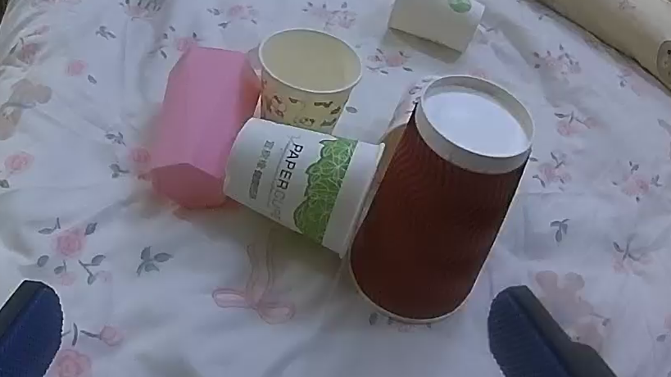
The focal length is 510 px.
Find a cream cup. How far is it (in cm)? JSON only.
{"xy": [308, 77], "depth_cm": 32.6}
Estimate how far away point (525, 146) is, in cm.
21.1
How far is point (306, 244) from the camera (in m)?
0.31
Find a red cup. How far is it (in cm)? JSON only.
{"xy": [439, 212], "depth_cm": 22.8}
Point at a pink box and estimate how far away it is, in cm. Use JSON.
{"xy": [201, 126], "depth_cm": 30.6}
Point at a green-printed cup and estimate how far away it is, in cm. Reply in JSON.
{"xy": [304, 183], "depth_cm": 27.8}
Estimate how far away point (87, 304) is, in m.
0.26
